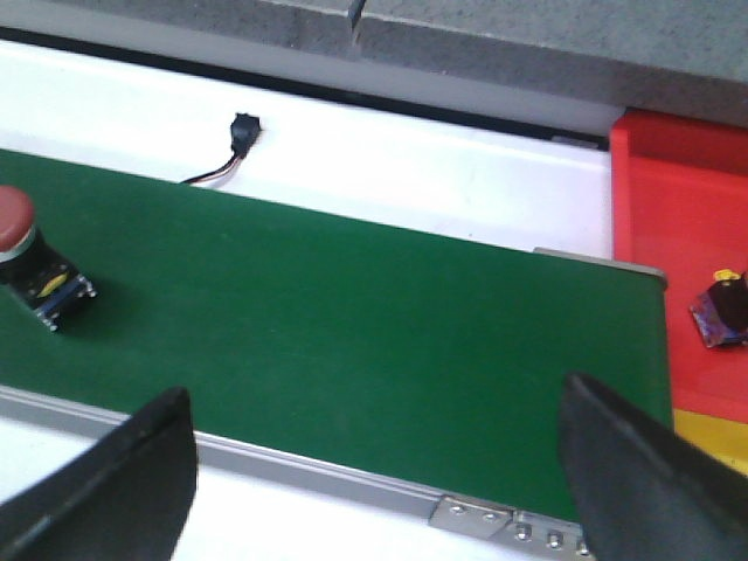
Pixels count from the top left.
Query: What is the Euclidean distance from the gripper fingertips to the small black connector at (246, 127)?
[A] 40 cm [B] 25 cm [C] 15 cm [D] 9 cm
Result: [A]
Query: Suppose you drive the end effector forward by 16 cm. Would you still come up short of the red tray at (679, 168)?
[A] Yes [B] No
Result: [A]
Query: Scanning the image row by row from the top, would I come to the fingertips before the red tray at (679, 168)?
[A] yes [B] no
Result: [B]
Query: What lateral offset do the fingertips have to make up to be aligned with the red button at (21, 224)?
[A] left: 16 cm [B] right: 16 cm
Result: [A]
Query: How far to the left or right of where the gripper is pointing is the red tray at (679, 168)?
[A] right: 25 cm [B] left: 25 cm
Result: [A]
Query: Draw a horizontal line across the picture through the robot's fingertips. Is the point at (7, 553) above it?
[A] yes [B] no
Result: [B]
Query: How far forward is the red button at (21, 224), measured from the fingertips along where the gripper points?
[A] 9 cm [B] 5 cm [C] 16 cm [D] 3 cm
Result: [C]
